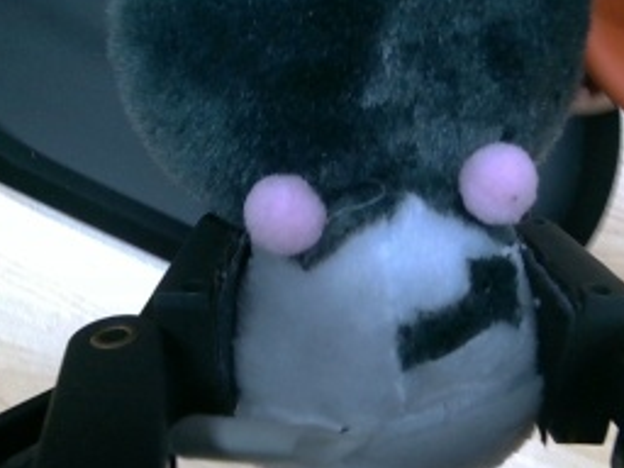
(1) I need the actual distance from the point at x=259, y=81 to the plush toy near x=386, y=288, not the on-screen one.
Solution: 32 millimetres
(2) what depth is the plush toy near x=386, y=288 at
Solution: 71 millimetres
(3) Is the point at x=610, y=244 out past 300 millimetres from the camera?
Solution: no
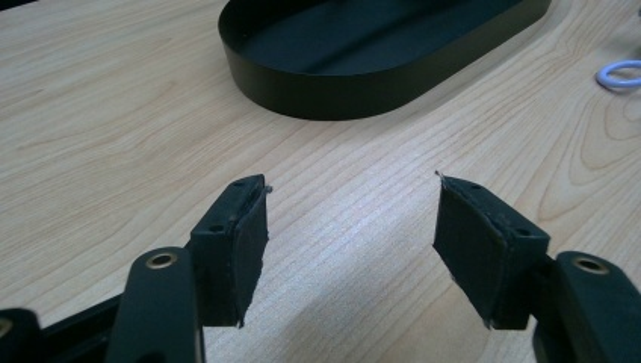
(4) I need the actual distance from the point at x=32, y=153 to the black oval tray near x=363, y=74, not the on-screen one.
Solution: 195 millimetres
(5) what depth is the point at x=32, y=153 at
Solution: 188 millimetres
(6) Is the black oval tray near x=363, y=74 out past 70 millimetres from the camera?
Solution: yes
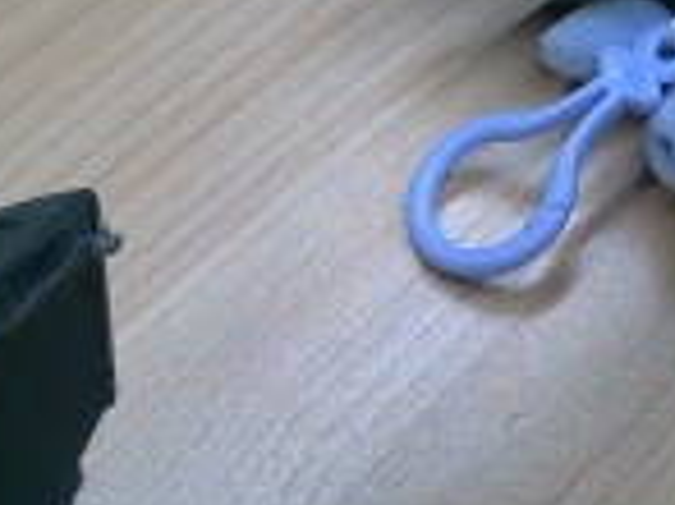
(7) I need the actual distance from the point at x=429, y=126 to the point at x=452, y=167, not the on-screen one.
Solution: 12 millimetres
(8) what depth is the point at x=452, y=167 at
Solution: 159 millimetres
(9) Is the point at x=277, y=39 out past 330 millimetres from the camera?
Solution: no
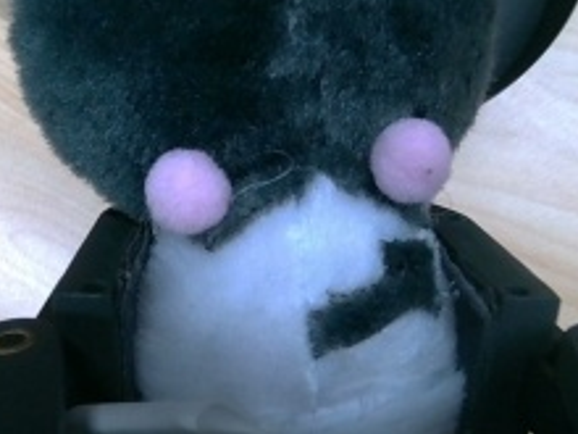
(10) I need the actual distance from the point at x=511, y=322 to the grey plush toy near x=269, y=172, not the on-screen one.
Solution: 37 millimetres
(11) what depth is the point at x=9, y=122 at
Solution: 230 millimetres
(12) Is the grey plush toy near x=269, y=172 out past 100 millimetres from the camera?
Solution: no
